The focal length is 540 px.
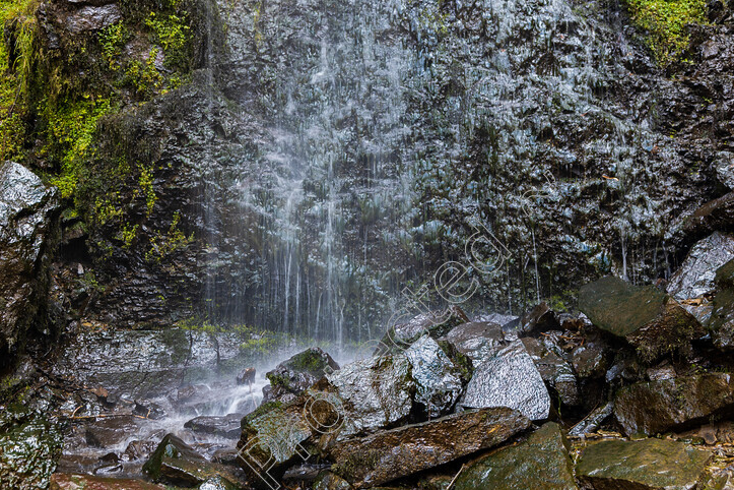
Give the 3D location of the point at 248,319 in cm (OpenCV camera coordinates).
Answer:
(-169, 106, 763)

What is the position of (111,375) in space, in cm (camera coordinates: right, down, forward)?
(-313, 160, 658)

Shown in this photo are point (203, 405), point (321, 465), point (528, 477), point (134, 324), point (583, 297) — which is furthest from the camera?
point (134, 324)

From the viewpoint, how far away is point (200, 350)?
730 centimetres

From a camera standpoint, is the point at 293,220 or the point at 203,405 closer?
the point at 203,405

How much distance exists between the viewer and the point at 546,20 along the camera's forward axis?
7.34 meters

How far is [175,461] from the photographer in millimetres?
4068

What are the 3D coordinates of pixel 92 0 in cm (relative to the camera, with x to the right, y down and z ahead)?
(-381, -340, 753)

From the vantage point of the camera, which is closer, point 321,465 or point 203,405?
point 321,465

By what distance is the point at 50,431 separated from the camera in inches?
171

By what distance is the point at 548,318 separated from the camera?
18.9 feet

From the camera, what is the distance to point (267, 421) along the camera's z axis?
4.22 metres

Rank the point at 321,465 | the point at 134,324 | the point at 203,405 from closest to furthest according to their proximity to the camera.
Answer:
the point at 321,465, the point at 203,405, the point at 134,324

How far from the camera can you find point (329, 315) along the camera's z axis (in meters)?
7.50

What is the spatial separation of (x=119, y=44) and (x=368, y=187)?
159 inches

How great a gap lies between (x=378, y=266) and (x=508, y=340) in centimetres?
246

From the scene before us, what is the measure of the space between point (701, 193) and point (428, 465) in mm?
5316

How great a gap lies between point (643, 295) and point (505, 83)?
3.77m

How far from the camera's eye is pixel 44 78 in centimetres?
758

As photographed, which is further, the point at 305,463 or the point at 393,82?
the point at 393,82

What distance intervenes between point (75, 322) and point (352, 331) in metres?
3.58

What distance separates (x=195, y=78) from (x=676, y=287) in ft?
22.0

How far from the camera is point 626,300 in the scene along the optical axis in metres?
4.52
